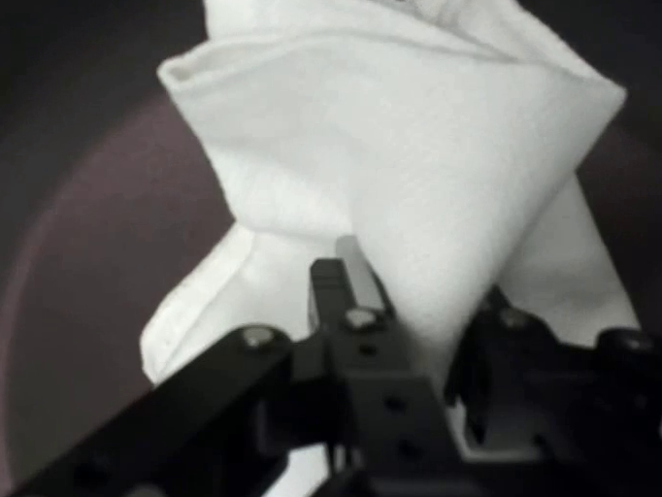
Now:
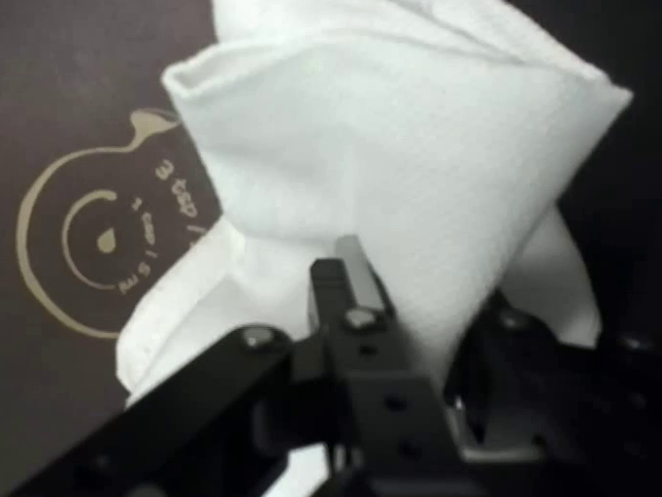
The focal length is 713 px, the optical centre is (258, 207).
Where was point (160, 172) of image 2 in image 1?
hidden
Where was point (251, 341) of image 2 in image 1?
on the gripper
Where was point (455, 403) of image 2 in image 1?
on the gripper
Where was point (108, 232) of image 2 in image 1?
hidden
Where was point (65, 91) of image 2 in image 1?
hidden
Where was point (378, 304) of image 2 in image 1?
on the gripper
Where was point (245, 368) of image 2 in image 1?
on the gripper
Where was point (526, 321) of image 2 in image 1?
on the gripper
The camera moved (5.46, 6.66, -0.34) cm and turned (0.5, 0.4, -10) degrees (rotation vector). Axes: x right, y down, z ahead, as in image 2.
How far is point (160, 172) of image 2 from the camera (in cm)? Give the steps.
Same point in image 1: hidden, so can't triangulate
Depth ≈ 20.6 cm
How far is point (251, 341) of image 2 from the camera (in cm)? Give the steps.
Same point in image 1: it moves with the camera, so can't triangulate
Depth ≈ 12.0 cm
